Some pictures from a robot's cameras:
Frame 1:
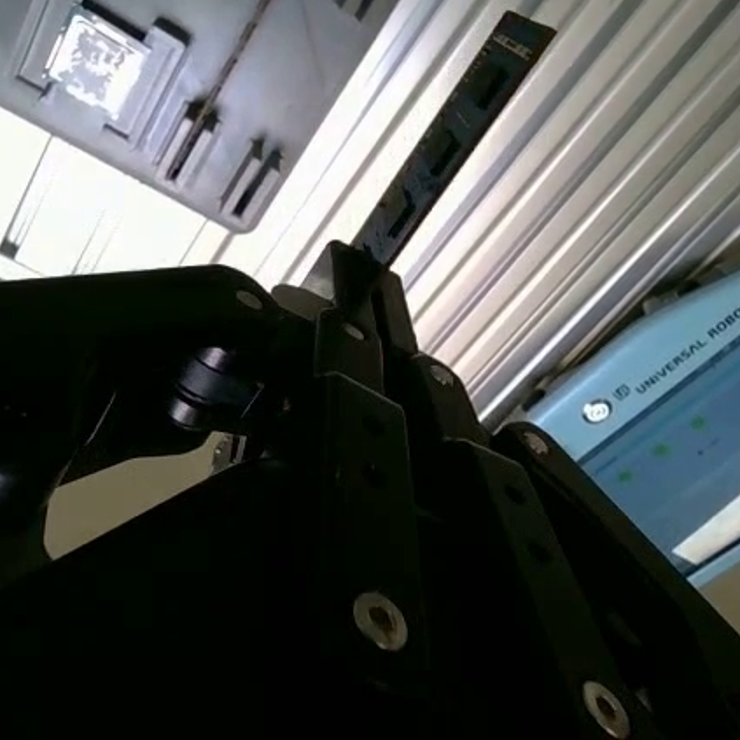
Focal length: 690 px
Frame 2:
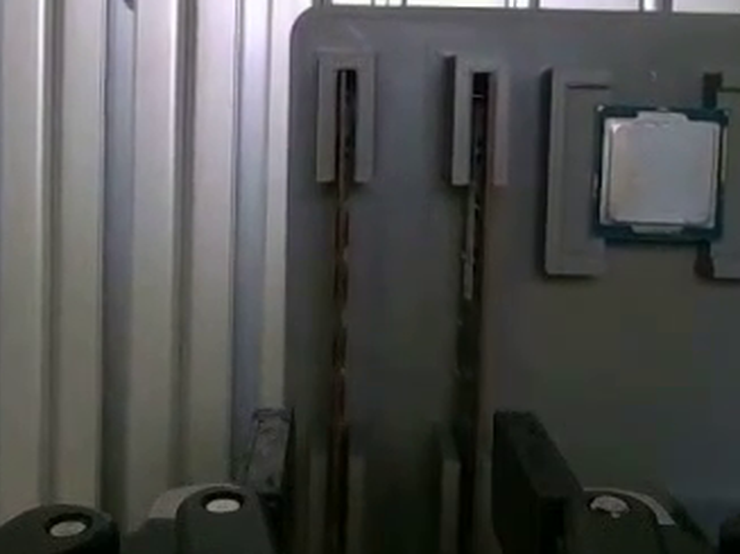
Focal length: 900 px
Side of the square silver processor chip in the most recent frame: right.
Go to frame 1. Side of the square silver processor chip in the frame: left.
